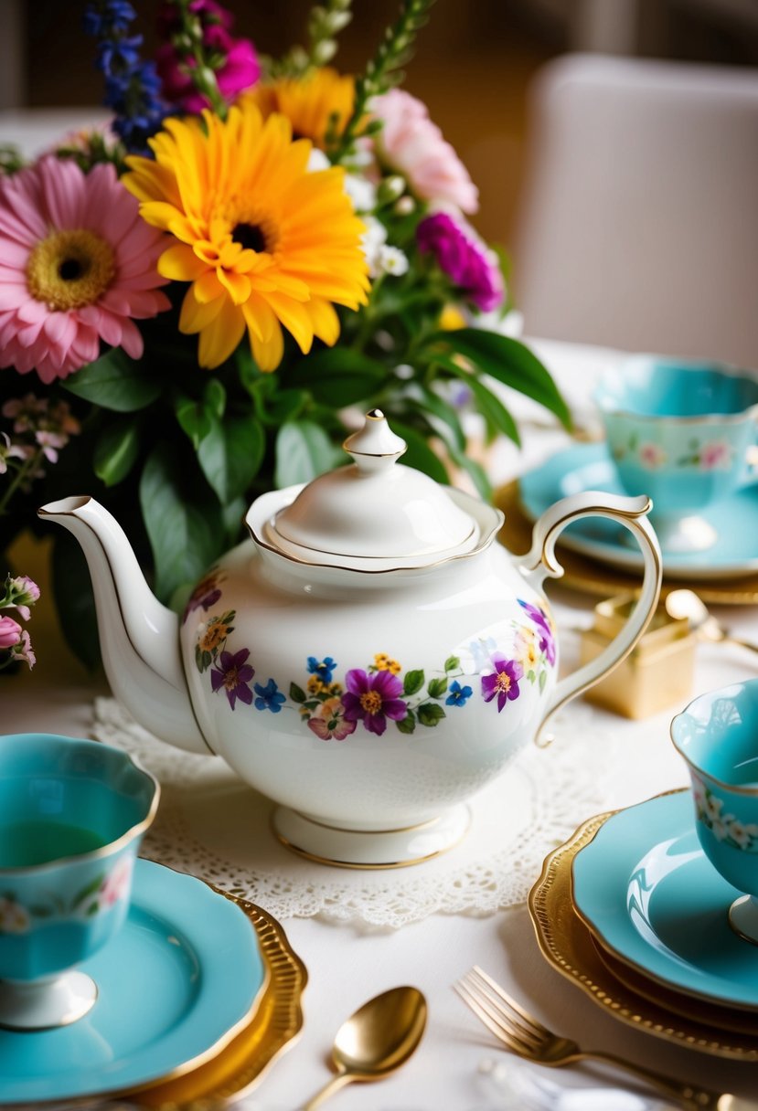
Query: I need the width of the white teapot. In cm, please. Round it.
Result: 21
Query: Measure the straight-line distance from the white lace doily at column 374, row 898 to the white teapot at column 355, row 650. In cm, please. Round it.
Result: 10
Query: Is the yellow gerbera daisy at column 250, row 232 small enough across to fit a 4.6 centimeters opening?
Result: no
